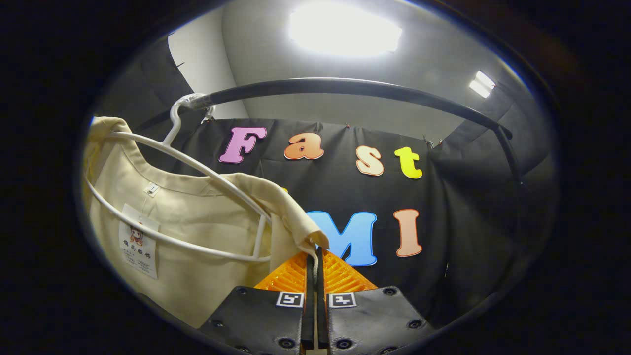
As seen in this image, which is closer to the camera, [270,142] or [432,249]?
[432,249]

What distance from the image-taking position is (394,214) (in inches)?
27.93

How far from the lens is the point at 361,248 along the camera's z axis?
2.022 feet

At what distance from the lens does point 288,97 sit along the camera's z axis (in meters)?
2.05

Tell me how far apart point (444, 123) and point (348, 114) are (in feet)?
5.54

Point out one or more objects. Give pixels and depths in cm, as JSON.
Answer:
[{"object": "black clothes rail", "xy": [345, 88], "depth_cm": 12.0}]

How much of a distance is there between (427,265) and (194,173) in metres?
1.40

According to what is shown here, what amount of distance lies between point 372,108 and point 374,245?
2188 millimetres

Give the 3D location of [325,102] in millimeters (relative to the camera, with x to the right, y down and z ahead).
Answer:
(133, -1348, 2103)

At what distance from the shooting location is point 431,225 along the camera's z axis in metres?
0.66

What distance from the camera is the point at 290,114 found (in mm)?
2398

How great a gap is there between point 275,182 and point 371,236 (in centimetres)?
54.6

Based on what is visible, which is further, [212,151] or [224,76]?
[224,76]

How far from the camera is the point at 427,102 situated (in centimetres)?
11.0

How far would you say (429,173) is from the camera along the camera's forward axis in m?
0.85

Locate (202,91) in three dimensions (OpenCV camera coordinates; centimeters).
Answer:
(-144.0, -128.2, 126.5)

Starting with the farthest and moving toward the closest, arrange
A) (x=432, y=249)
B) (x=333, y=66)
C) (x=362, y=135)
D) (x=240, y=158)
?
(x=333, y=66) > (x=362, y=135) > (x=240, y=158) > (x=432, y=249)

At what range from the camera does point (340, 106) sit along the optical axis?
214.2 centimetres
